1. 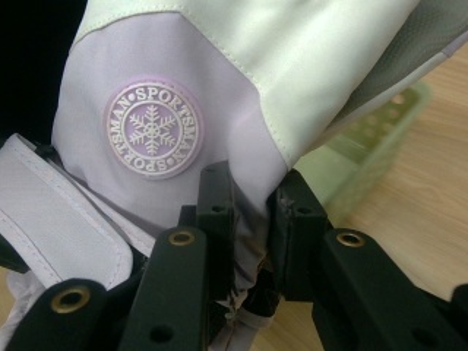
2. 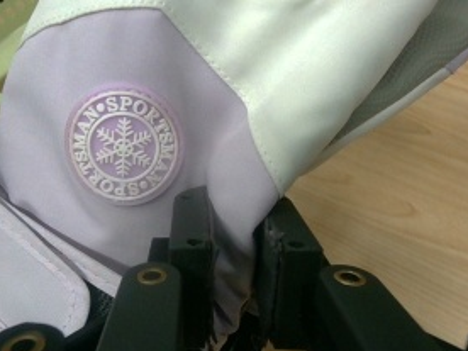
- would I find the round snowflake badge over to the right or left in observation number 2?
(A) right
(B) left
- B
